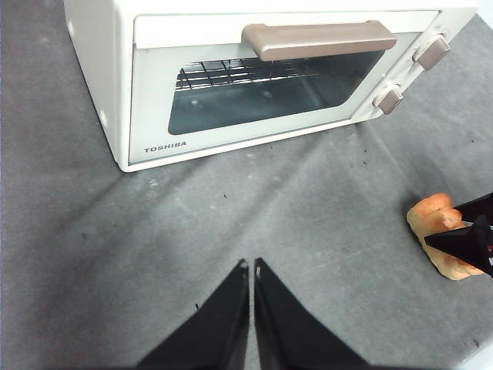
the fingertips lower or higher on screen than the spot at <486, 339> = Higher.
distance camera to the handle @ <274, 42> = 9.5 in.
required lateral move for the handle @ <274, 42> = Right.
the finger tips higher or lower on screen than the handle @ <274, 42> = Lower.
